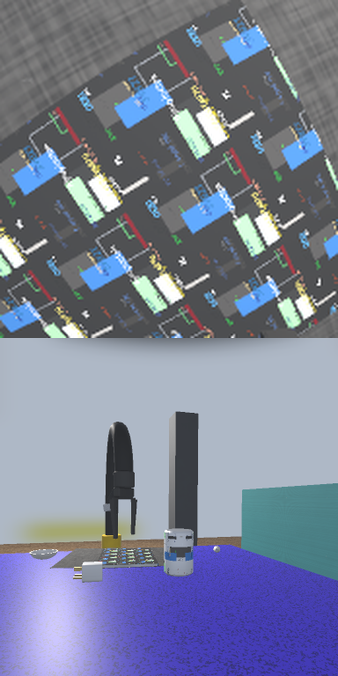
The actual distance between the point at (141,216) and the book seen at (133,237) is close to 1.0 cm.
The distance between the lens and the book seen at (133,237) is 14.0 cm.
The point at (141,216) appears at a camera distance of 13.9 cm.
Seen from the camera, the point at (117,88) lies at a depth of 13.2 cm.
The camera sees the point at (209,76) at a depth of 13.5 cm.
